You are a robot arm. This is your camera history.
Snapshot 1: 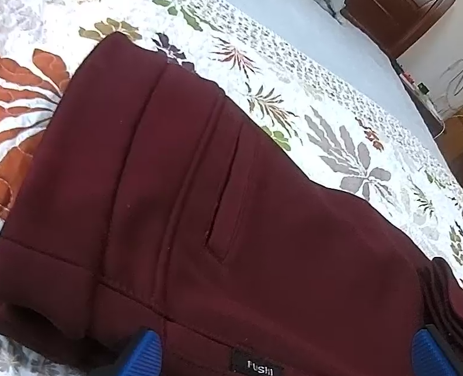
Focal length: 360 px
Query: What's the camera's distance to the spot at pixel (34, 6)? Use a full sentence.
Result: The z-distance from the camera to the spot at pixel (34, 6) is 0.254 metres.
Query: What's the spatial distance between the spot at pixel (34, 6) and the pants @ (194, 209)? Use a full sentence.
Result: Going straight from the spot at pixel (34, 6) to the pants @ (194, 209) covers 0.248 metres.
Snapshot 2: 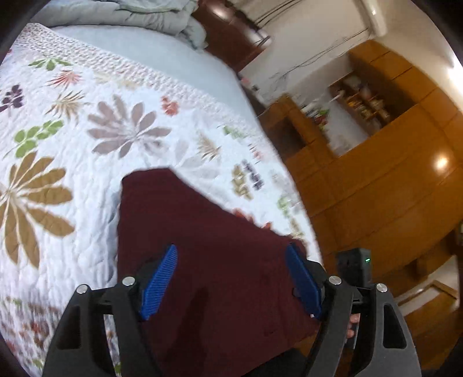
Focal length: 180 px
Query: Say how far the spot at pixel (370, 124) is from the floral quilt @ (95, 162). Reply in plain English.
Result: Straight-line distance, the spot at pixel (370, 124) to the floral quilt @ (95, 162): 2.409 metres.
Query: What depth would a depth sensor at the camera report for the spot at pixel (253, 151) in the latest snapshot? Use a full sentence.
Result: The spot at pixel (253, 151) in the latest snapshot is at a depth of 0.569 metres.
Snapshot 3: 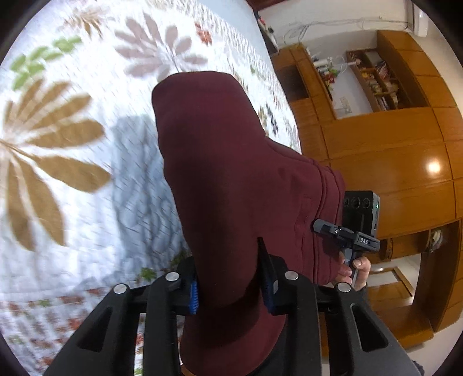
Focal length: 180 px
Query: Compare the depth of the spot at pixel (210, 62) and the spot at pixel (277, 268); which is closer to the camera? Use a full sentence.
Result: Of the spot at pixel (210, 62) and the spot at pixel (277, 268), the shallower in depth is the spot at pixel (277, 268).
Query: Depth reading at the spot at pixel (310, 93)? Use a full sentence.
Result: The estimated depth of the spot at pixel (310, 93) from the camera is 1.452 metres.
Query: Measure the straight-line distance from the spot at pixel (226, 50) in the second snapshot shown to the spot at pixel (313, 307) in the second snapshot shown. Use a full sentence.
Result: The 3D distance between the spot at pixel (226, 50) in the second snapshot shown and the spot at pixel (313, 307) in the second snapshot shown comes to 1.930 metres.
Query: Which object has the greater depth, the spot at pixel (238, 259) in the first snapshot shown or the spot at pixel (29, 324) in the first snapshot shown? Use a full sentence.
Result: For the spot at pixel (238, 259) in the first snapshot shown versus the spot at pixel (29, 324) in the first snapshot shown, the deeper object is the spot at pixel (238, 259) in the first snapshot shown.
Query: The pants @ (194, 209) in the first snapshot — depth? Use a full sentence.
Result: The pants @ (194, 209) in the first snapshot has a depth from the camera of 0.177 metres.
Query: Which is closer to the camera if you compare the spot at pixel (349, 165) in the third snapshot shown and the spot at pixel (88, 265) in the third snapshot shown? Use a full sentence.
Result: The nearer to the camera, of the spot at pixel (349, 165) in the third snapshot shown and the spot at pixel (88, 265) in the third snapshot shown, is the spot at pixel (88, 265) in the third snapshot shown.
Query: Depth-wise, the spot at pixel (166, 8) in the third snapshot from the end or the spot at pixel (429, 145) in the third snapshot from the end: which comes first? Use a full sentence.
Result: Comparing the spot at pixel (166, 8) in the third snapshot from the end and the spot at pixel (429, 145) in the third snapshot from the end, the smaller distance from the camera belongs to the spot at pixel (166, 8) in the third snapshot from the end.
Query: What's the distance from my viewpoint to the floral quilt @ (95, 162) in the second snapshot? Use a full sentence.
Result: The camera sees the floral quilt @ (95, 162) in the second snapshot at a depth of 0.183 metres.
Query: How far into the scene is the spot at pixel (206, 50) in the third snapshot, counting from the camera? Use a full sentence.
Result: The distance between the lens and the spot at pixel (206, 50) in the third snapshot is 0.256 metres.
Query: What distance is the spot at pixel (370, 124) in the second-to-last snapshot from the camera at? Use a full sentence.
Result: From the look of it, the spot at pixel (370, 124) in the second-to-last snapshot is 1.494 metres from the camera.
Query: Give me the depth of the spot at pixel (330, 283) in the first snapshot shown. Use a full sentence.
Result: The scene depth at the spot at pixel (330, 283) in the first snapshot shown is 0.238 metres.
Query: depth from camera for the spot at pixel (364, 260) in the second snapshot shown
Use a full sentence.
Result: The spot at pixel (364, 260) in the second snapshot shown has a depth from the camera of 0.243 metres.
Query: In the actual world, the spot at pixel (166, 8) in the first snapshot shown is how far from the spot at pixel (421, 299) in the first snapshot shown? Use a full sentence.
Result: The real-world distance between the spot at pixel (166, 8) in the first snapshot shown and the spot at pixel (421, 299) in the first snapshot shown is approximately 0.483 metres.
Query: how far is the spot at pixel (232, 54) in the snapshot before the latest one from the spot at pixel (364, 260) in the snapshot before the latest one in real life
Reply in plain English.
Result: Straight-line distance, the spot at pixel (364, 260) in the snapshot before the latest one to the spot at pixel (232, 54) in the snapshot before the latest one: 1.898 metres.
